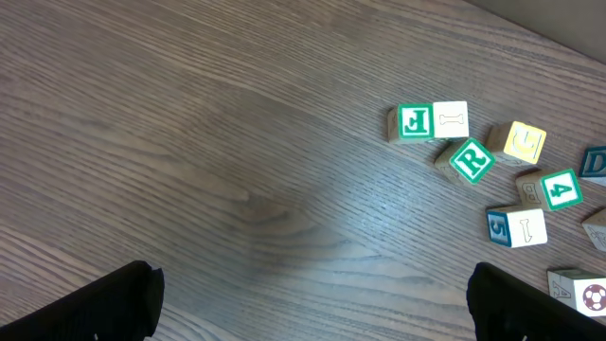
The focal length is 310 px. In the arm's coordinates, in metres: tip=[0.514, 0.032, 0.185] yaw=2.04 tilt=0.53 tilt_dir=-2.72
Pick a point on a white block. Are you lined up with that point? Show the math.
White block: at (516, 222)
Going straight down, the gripper lands at: (296, 223)
Error right in the image ≈ 0.184 m
Error up in the image ≈ 0.004 m
Image right, in the arm's axes = (cos(yaw), sin(yaw)) = (cos(2.04), sin(2.04)) = (-0.452, 0.892)
Image up, in the arm's axes = (-sin(yaw), cos(yaw)) = (-0.892, -0.452)
Move = error right × image right + error up × image up = 0.184 × (-0.452, 0.892) + 0.004 × (-0.892, -0.452) = (-0.087, 0.162) m
Target = tip + move = (0.514, 0.032) + (-0.087, 0.162) = (0.427, 0.194) m
Distance to move = √((-0.087)² + 0.162²) = 0.184 m
Lined up (within 0.02 m)? 0.184 ≥ 0.02, so no
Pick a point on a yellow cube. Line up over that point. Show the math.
Yellow cube: at (516, 140)
Going straight down, the gripper lands at: (296, 223)
Error right in the image ≈ 0.186 m
Error up in the image ≈ 0.072 m
Image right, in the arm's axes = (cos(yaw), sin(yaw)) = (cos(2.04), sin(2.04)) = (-0.452, 0.892)
Image up, in the arm's axes = (-sin(yaw), cos(yaw)) = (-0.892, -0.452)
Move = error right × image right + error up × image up = 0.186 × (-0.452, 0.892) + 0.072 × (-0.892, -0.452) = (-0.148, 0.133) m
Target = tip + move = (0.514, 0.032) + (-0.148, 0.133) = (0.366, 0.165) m
Distance to move = √((-0.148)² + 0.133²) = 0.199 m
Already lined up (within 0.02 m)? 0.199 ≥ 0.02, so no
